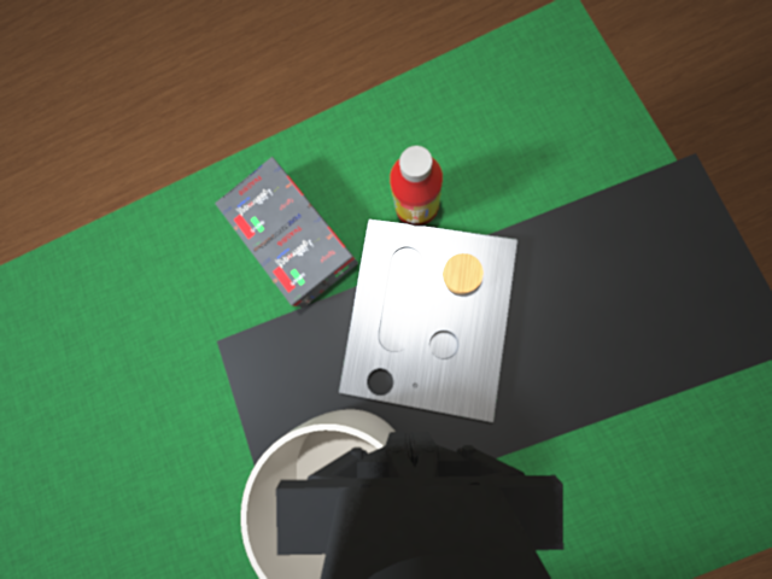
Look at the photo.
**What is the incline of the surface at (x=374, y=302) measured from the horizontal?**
0 degrees

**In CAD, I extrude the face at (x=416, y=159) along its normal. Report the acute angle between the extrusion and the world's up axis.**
0 degrees

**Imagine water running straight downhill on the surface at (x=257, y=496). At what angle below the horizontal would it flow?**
89 degrees

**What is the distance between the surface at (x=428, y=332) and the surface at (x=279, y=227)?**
215 mm

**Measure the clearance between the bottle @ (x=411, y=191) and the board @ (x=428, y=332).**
6 mm

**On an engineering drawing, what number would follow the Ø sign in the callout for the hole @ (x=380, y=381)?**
32 mm

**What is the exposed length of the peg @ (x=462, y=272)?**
19 mm

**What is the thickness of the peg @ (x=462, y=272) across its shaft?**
45 mm

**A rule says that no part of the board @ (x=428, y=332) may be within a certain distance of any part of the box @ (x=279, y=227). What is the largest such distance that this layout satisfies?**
7 mm

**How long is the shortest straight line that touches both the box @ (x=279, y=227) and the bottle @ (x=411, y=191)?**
76 mm

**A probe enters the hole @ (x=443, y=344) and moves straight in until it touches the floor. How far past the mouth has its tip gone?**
17 mm

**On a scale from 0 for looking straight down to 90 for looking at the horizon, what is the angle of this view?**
9 degrees

